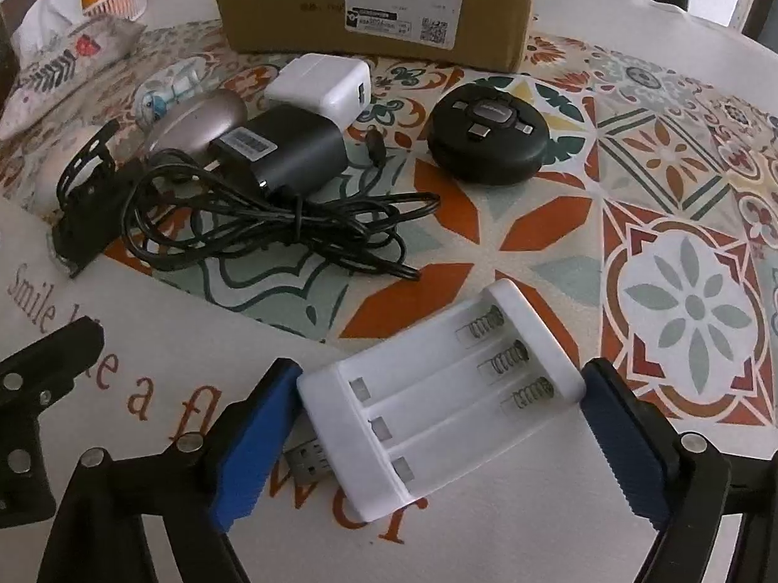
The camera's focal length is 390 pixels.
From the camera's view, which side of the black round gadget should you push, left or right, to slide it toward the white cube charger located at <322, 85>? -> Right
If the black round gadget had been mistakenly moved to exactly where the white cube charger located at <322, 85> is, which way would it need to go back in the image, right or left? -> Right
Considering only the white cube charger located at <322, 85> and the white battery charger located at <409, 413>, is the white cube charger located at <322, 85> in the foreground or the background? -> The background
